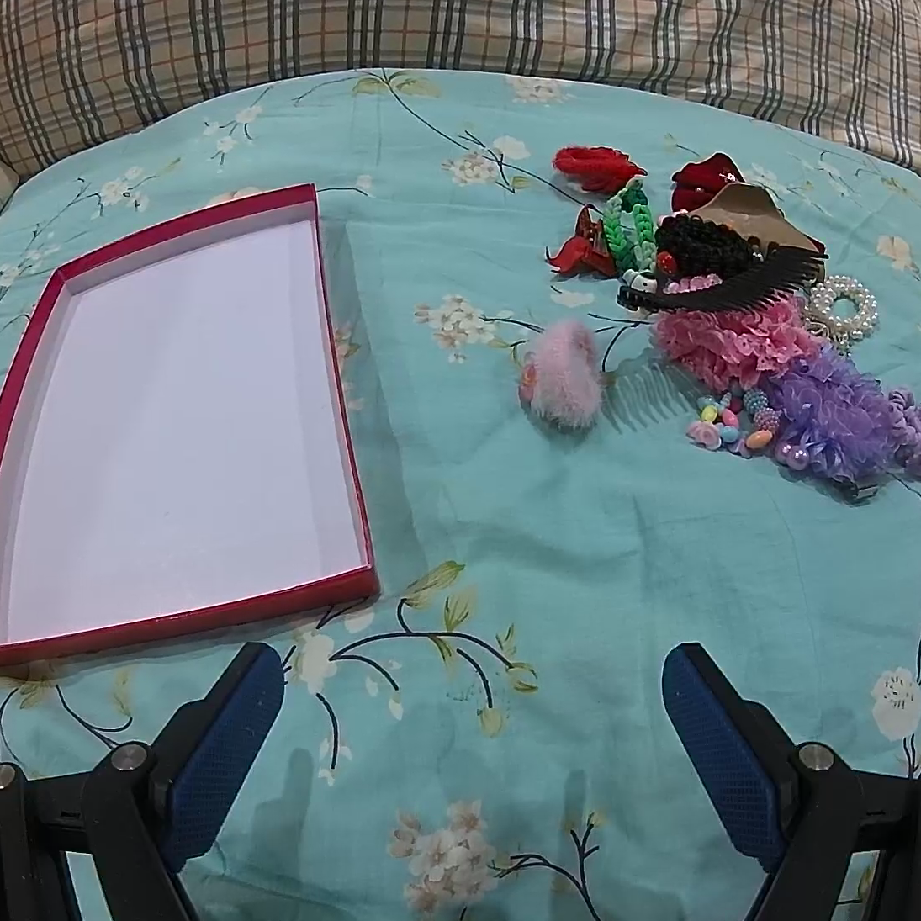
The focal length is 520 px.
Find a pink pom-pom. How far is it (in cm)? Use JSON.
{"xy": [559, 385], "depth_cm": 22.9}
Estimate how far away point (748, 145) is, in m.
0.361
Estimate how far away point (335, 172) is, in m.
0.333
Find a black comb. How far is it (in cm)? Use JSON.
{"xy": [788, 267], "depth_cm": 22.6}
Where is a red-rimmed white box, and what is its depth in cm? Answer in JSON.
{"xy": [166, 480], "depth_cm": 22.0}
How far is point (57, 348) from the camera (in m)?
0.262
